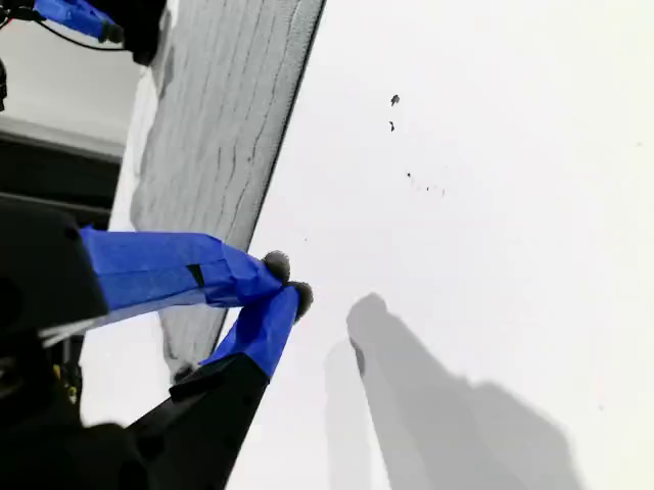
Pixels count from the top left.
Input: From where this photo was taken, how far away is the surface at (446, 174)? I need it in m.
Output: 0.134m
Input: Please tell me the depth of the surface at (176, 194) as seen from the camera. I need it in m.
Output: 0.379m
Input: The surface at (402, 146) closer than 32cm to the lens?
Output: yes
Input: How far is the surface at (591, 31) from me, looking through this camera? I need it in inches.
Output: 4.1in
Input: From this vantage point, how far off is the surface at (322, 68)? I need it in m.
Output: 0.206m
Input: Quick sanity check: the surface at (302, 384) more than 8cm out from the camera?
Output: yes
